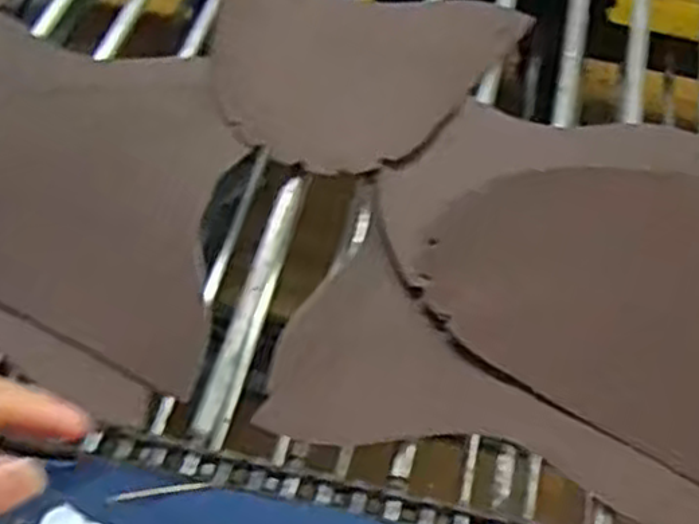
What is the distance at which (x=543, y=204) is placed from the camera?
24.58 inches

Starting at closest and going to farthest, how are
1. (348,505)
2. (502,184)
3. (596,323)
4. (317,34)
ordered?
(348,505), (596,323), (502,184), (317,34)

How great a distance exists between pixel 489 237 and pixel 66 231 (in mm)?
289

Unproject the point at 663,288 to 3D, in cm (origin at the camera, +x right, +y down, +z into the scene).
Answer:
(20.5, 1.7, 58.9)

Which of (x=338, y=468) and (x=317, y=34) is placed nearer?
(x=338, y=468)

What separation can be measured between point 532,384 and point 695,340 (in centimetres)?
11.0

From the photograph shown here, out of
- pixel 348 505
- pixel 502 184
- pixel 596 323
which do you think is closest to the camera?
pixel 348 505

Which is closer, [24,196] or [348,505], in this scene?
[348,505]

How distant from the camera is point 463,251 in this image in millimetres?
594

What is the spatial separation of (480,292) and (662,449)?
14.3cm

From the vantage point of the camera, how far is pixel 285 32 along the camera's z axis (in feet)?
2.374

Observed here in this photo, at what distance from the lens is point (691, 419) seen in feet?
1.755

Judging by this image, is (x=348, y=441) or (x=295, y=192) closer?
(x=348, y=441)

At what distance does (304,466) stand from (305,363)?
0.197 feet

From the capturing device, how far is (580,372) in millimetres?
555

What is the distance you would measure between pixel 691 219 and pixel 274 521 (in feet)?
1.156

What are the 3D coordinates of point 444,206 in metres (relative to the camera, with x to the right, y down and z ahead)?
(0.064, -0.038, 0.616)

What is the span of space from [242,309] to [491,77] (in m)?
0.282

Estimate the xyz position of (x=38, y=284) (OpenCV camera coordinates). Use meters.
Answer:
(-0.207, 0.015, 0.624)

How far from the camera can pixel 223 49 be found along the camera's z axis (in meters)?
0.709

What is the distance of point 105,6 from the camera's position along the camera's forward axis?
0.782 m

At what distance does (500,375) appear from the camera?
549mm

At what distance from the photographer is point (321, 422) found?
0.526 m
